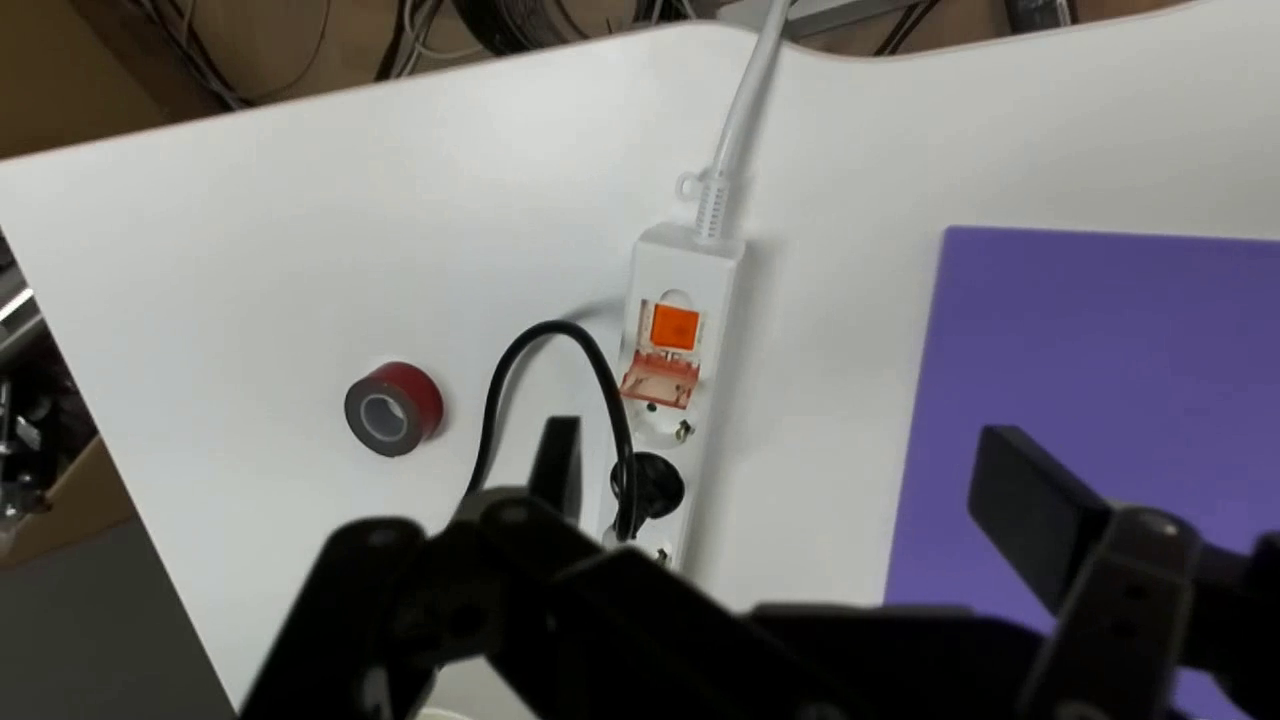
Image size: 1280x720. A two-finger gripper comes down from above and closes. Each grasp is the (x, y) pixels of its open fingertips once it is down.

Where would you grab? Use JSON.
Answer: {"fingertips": [[360, 356], [441, 449]]}

